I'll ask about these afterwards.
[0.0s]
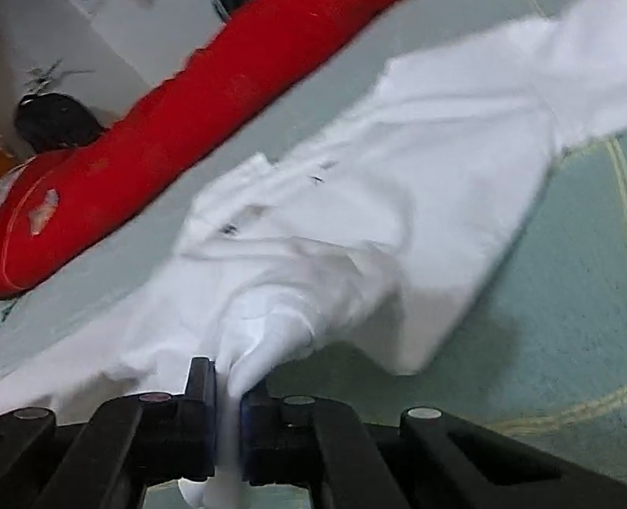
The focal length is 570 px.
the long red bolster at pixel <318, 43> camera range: 747 millimeters
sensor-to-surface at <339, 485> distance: 69 millimeters
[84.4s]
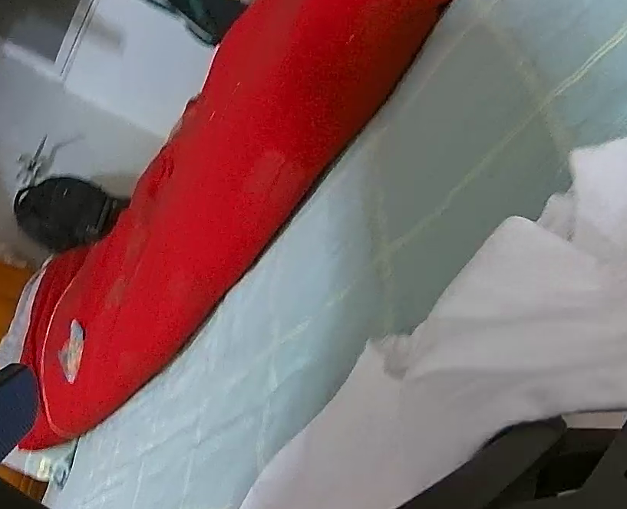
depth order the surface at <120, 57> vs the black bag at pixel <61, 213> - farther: The surface at <120, 57>
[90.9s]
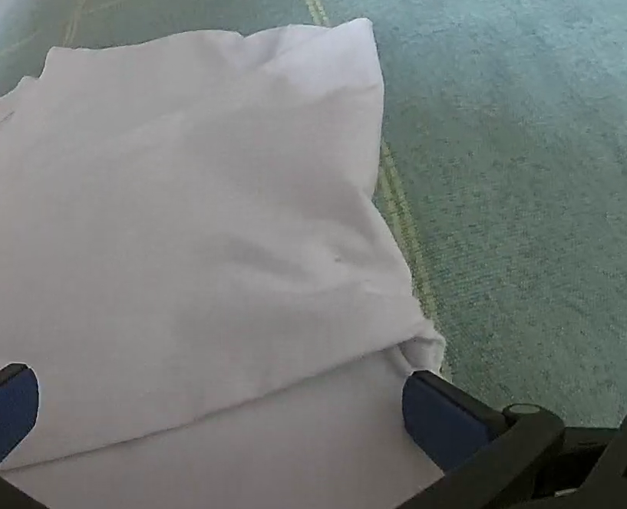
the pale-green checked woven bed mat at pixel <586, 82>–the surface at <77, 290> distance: 216 millimeters
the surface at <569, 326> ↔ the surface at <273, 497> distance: 97 millimeters
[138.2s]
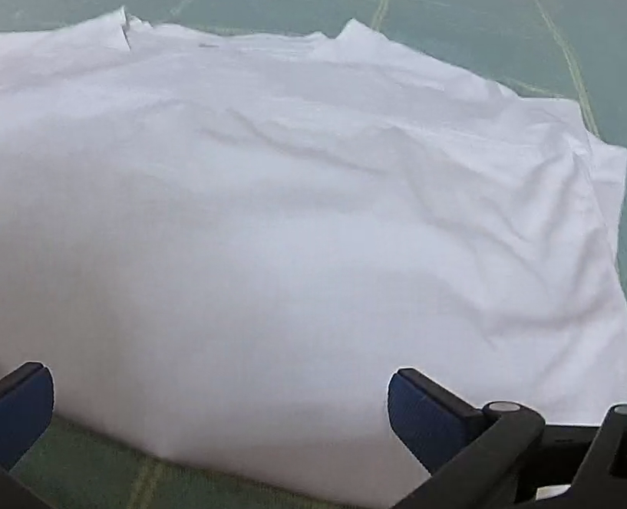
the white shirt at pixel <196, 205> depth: 231 millimeters
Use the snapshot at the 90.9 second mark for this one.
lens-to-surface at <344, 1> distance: 275 millimeters
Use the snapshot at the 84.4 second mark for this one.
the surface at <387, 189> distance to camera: 455 millimeters
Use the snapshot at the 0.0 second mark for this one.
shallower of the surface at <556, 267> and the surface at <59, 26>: The surface at <556, 267>
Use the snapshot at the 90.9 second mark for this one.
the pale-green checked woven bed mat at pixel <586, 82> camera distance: 204 millimeters
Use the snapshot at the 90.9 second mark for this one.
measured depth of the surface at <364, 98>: 223 millimeters
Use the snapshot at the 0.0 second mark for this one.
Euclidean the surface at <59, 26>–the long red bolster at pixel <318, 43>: 2257 millimeters
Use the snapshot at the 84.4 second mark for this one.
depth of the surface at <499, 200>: 326 millimeters
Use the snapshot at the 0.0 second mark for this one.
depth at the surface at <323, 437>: 84 millimeters
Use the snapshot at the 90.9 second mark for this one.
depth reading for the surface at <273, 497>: 147 millimeters
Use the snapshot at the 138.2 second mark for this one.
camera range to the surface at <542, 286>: 213 millimeters
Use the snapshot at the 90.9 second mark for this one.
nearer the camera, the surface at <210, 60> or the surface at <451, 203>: The surface at <451, 203>
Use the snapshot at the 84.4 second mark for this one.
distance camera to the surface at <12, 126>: 2202 millimeters
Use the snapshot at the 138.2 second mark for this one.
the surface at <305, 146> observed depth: 261 millimeters
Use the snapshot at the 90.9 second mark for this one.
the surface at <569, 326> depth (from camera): 156 millimeters
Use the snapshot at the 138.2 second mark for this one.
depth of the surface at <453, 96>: 309 millimeters
